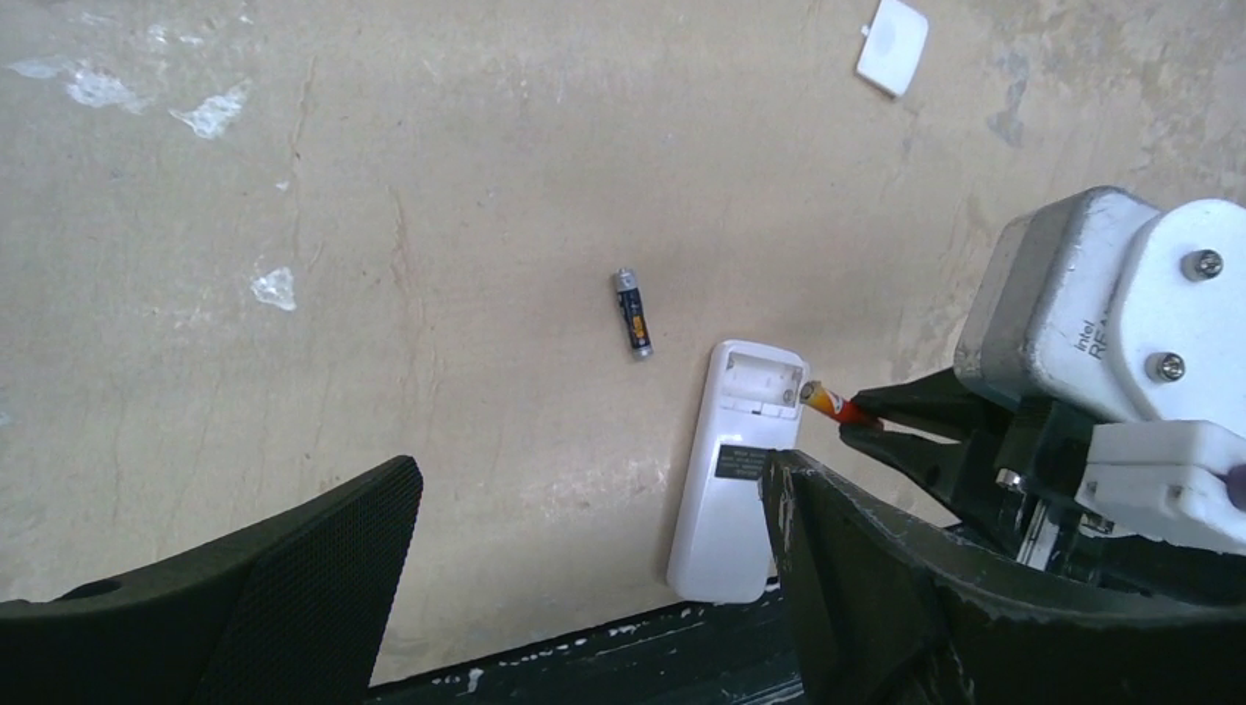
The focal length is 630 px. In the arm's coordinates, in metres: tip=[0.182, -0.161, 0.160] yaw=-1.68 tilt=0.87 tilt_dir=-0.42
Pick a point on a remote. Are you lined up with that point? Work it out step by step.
Remote: at (723, 514)
Spot straight below the gripper: (499, 400)
Offset right in the picture ≈ 0.109 m
Offset up in the picture ≈ -0.058 m
Picture right, in the arm's axes = (cos(yaw), sin(yaw)) = (cos(-1.68), sin(-1.68)) = (-0.109, -0.994)
Picture up, in the arm's axes = (-sin(yaw), cos(yaw)) = (0.994, -0.109)
Move = offset right × picture right + offset up × picture up = 0.109 × (-0.109, -0.994) + (-0.058) × (0.994, -0.109) = (-0.070, -0.102) m
New position = tip + move = (0.182, -0.161) + (-0.070, -0.102) = (0.112, -0.263) m
Distance to move = √((-0.070)² + (-0.102)²) = 0.124 m
Lined up (within 0.02 m)? 0.124 ≥ 0.02, so no
